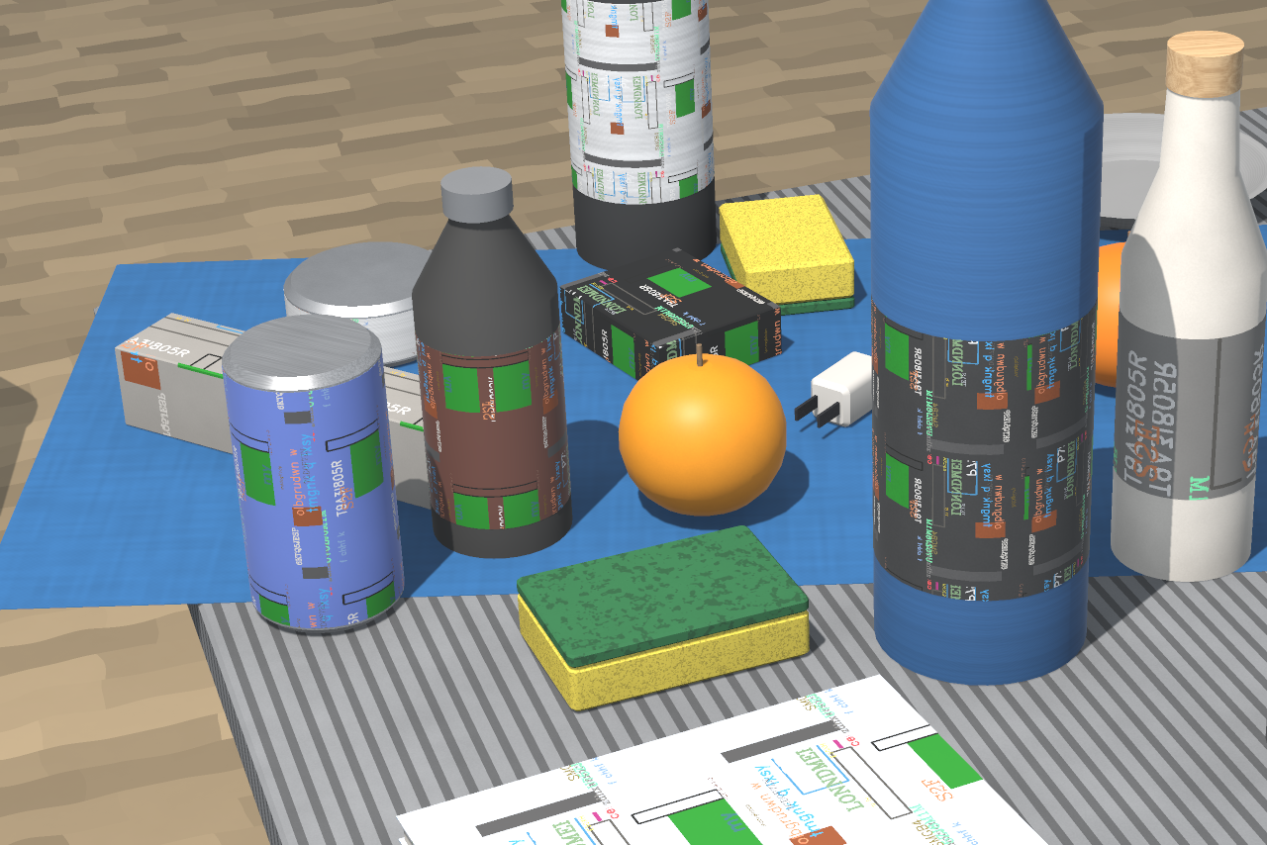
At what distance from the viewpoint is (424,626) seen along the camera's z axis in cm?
121.8

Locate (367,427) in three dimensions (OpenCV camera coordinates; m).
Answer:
(-0.109, 0.002, 1.182)

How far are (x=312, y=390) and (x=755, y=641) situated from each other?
0.678 feet

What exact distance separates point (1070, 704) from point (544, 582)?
0.221 m

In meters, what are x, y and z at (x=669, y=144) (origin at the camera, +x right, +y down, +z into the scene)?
(0.019, -0.144, 1.488)

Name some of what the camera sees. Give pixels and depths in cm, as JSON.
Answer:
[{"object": "box", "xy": [668, 314], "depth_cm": 141.2}, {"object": "bottle", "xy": [491, 378], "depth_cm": 122.3}]

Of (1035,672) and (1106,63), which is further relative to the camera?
(1106,63)

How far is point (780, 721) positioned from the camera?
1123 millimetres

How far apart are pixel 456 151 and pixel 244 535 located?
2071mm

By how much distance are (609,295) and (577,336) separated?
2.9cm

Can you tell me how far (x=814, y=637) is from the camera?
47.12 inches

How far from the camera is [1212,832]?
1066 millimetres

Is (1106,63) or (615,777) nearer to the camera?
(615,777)

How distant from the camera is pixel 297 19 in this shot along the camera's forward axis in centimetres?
366.7

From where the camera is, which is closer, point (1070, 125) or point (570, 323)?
point (1070, 125)

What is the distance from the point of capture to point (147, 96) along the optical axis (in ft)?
11.323

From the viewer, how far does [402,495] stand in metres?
1.311

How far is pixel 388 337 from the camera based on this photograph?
4.671 ft
